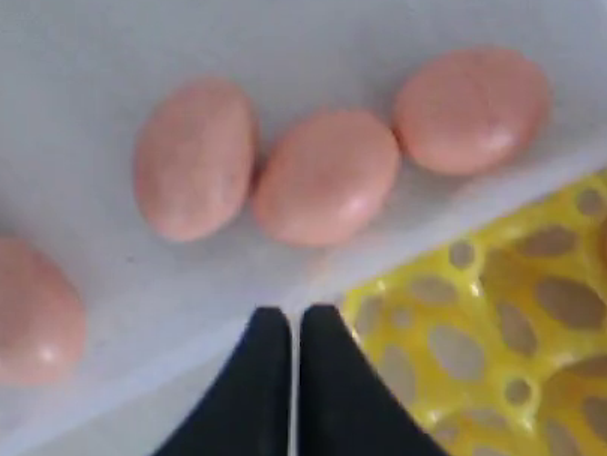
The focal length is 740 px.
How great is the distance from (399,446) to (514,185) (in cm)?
20.2

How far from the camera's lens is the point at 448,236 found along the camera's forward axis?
26.4 cm

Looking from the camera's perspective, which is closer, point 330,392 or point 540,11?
point 330,392

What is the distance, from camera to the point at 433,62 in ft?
0.853

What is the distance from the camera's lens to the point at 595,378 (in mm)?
287

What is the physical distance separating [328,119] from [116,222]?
93 mm

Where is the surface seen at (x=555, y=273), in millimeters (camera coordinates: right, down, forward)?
(95, 17, 282)

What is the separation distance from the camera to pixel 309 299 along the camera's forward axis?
29.4 centimetres

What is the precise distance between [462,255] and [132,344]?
0.427ft

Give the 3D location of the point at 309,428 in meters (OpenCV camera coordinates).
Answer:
(0.001, 0.026, 0.101)

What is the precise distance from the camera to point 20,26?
0.278 metres

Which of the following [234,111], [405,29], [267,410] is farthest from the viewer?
[405,29]

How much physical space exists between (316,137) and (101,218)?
9.3 cm

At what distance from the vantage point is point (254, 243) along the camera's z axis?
0.292 metres

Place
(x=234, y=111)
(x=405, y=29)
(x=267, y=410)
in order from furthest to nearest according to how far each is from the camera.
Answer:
(x=405, y=29) > (x=234, y=111) > (x=267, y=410)

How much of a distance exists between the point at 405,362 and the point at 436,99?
100 mm

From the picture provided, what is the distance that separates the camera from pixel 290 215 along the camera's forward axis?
0.814 feet

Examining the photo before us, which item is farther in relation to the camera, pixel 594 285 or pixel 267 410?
pixel 594 285

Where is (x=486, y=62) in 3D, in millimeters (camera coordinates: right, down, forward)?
(64, -58, 255)

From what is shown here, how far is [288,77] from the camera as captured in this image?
0.950 feet

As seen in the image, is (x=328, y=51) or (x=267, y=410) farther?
(x=328, y=51)

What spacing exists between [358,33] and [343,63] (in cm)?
1.4

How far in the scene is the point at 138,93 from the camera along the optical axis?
0.933 ft
